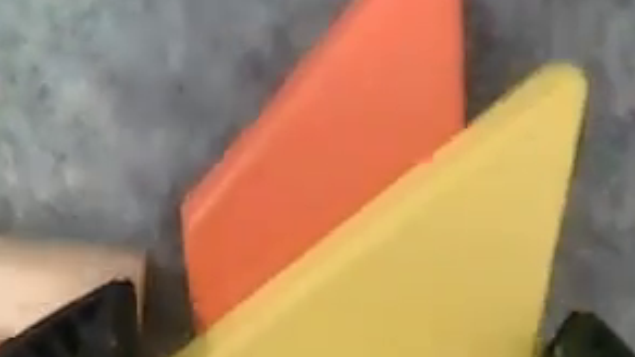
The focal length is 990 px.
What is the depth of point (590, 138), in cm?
12.7
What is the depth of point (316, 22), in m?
0.125
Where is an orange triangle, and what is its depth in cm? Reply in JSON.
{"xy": [370, 103], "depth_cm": 11.9}
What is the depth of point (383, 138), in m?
0.120
